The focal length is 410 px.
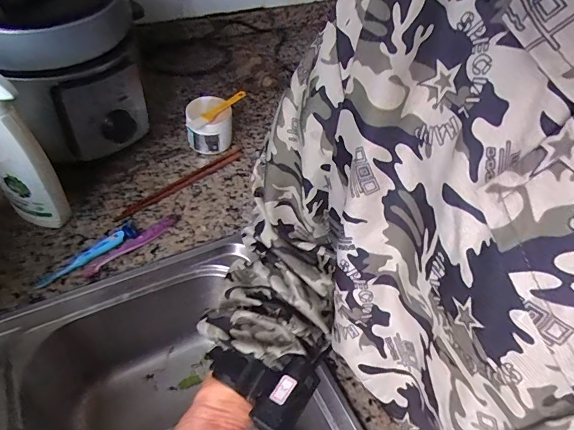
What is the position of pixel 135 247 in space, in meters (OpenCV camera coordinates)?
(-0.216, 0.046, 0.569)

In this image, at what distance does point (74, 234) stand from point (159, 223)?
12.1 centimetres

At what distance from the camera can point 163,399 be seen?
2.080 feet

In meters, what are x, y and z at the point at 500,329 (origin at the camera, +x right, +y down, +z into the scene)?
(0.094, 0.050, 0.182)

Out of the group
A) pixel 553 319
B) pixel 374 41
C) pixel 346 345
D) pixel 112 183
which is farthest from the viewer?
pixel 112 183

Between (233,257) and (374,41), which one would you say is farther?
(233,257)

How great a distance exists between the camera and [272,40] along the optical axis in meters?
1.001

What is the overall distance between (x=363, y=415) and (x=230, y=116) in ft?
1.630

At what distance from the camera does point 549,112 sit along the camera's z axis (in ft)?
0.533

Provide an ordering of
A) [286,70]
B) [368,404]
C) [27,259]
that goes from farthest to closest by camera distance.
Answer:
[286,70] > [27,259] > [368,404]

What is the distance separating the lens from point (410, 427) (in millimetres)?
300

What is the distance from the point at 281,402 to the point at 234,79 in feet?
2.251

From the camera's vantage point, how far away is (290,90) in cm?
31.5

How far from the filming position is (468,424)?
225 millimetres

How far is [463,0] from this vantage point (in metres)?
0.192

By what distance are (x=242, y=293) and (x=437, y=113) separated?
25.2 cm

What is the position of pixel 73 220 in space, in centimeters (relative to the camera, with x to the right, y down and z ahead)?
(-31.6, 0.8, 58.7)

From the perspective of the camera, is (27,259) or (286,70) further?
(286,70)

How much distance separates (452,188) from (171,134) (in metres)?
0.628

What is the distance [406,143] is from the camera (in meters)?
0.228

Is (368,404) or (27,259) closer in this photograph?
(368,404)

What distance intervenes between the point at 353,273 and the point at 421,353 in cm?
6.5

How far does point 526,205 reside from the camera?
0.166 metres
